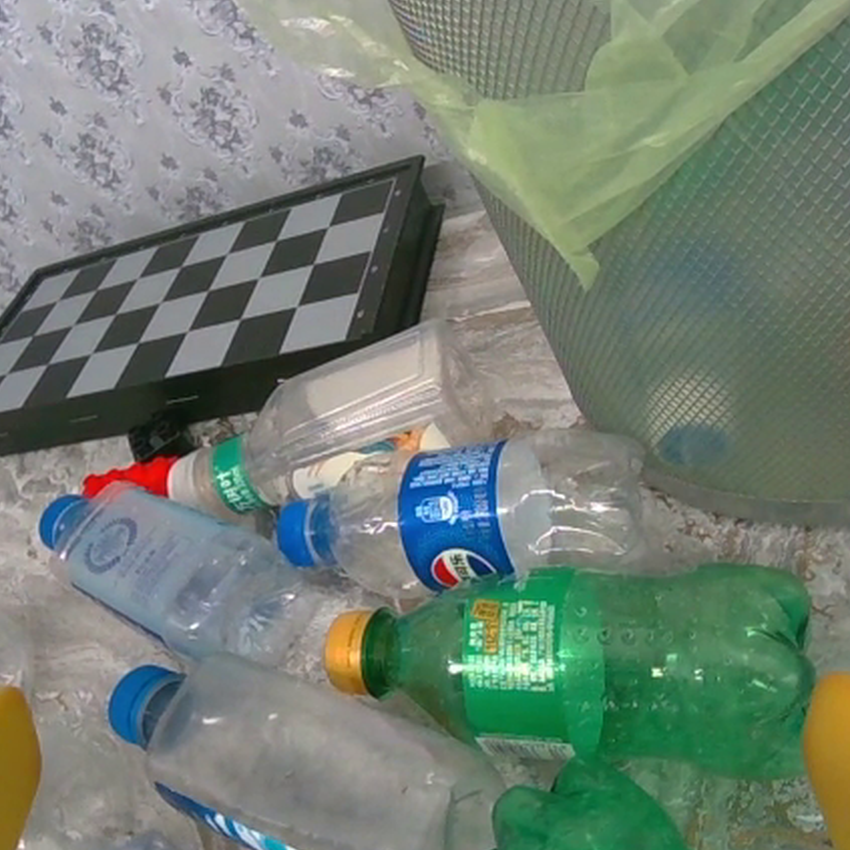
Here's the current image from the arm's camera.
**Question:** Suppose a half-photo thumbnail must include the blue cap located at [139, 698]. Which half, left or right, should it show?
**Answer:** left

**Question:** If a line-scan sensor read this frame column by column starting from the left edge, which would it capture first, the blue cap located at [139, 698] or the green bottle located at [551, 664]?
**Answer:** the blue cap

**Question:** To crop the blue label located at [447, 507] out of the photo while keeping the green bottle located at [551, 664], which edge should you trim from: bottom or top?
**Answer:** top

